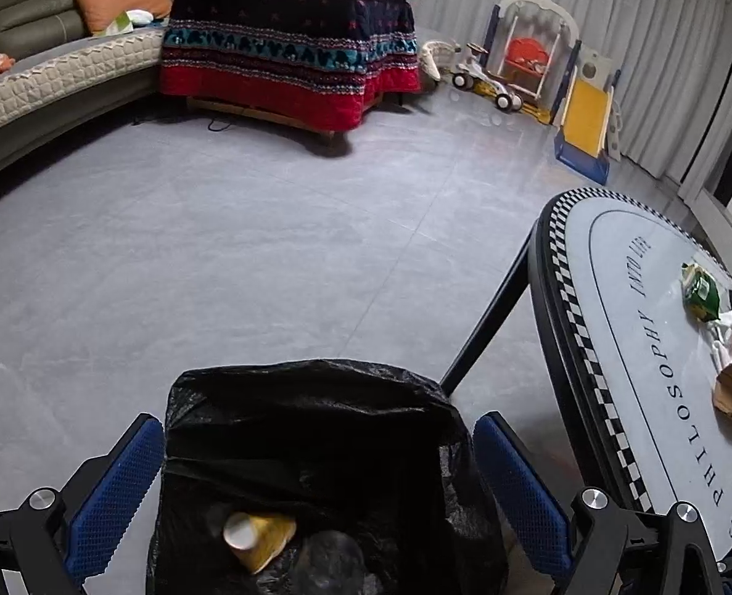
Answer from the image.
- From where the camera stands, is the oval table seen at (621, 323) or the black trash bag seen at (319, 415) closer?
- That would be the oval table.
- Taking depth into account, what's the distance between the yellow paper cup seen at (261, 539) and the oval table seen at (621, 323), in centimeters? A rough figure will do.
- 47 cm
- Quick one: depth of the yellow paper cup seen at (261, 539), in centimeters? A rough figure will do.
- 39 cm from the camera.
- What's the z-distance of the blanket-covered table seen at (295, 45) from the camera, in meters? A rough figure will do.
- That's 1.07 m.
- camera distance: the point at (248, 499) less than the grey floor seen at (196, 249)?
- yes
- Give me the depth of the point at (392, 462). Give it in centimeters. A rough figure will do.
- Roughly 45 cm.
